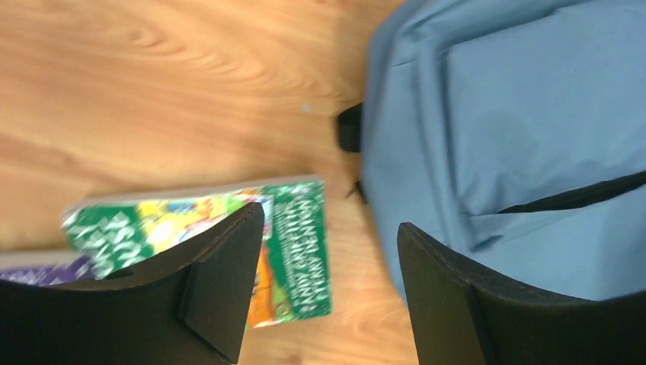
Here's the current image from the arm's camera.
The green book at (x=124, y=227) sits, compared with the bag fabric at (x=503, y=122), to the left in the photo.
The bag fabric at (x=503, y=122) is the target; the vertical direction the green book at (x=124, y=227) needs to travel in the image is up.
